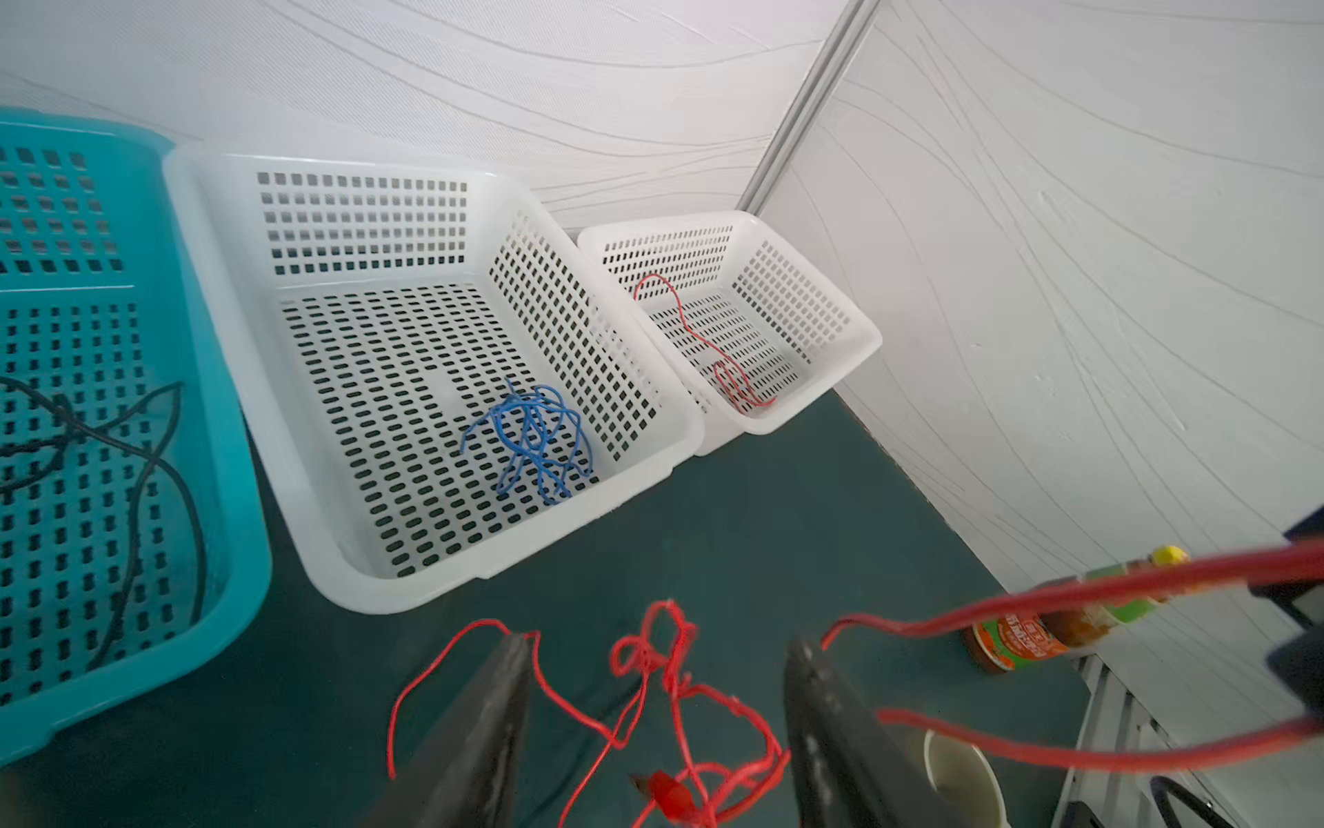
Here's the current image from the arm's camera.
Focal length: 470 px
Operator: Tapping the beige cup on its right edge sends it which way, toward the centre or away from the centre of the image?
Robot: toward the centre
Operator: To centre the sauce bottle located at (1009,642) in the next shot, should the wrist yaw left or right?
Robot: right
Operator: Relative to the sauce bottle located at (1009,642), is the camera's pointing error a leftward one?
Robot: yes
